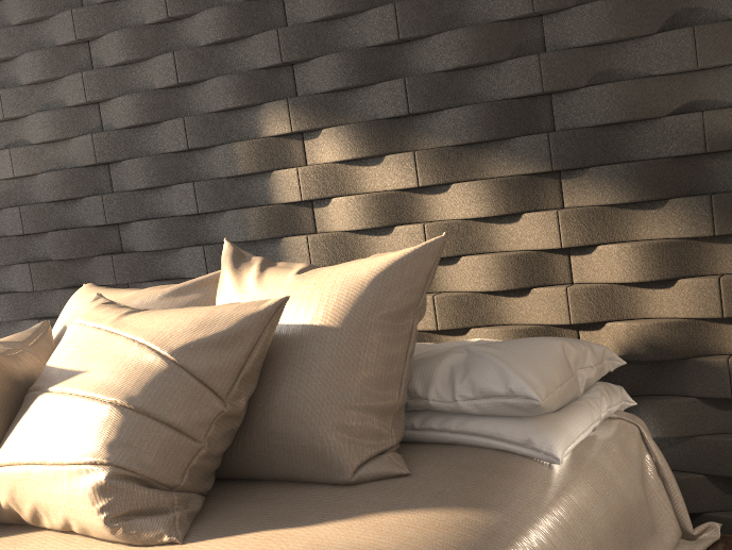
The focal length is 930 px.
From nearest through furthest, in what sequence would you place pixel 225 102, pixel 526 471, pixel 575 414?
pixel 526 471, pixel 575 414, pixel 225 102

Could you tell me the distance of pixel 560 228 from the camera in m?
2.35

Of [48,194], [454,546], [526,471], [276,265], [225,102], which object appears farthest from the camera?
[48,194]

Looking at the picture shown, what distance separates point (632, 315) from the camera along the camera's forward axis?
7.56ft

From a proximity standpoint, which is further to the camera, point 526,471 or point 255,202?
point 255,202

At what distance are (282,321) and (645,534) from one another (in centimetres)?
93

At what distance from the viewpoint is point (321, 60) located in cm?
269

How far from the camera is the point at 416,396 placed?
7.02ft

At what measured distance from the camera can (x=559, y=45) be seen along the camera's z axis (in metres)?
2.31

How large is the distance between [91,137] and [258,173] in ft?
2.15

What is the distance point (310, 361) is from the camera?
6.53 feet

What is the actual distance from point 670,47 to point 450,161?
2.20ft

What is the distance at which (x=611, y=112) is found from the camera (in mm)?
2221

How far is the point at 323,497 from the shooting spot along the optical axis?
6.16 feet

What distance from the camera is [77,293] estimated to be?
2.67 m

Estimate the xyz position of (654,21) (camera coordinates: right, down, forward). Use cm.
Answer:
(69, -61, 215)

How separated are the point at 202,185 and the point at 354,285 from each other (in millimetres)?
1113

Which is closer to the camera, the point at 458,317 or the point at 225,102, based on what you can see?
the point at 458,317

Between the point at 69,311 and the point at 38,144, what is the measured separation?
3.49ft

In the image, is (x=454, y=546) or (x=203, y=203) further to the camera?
(x=203, y=203)

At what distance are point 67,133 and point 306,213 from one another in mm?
967

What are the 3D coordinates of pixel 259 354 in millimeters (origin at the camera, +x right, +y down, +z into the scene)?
(-210, 161, 1963)

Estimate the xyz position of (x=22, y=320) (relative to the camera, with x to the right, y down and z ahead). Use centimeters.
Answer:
(-120, 16, 360)
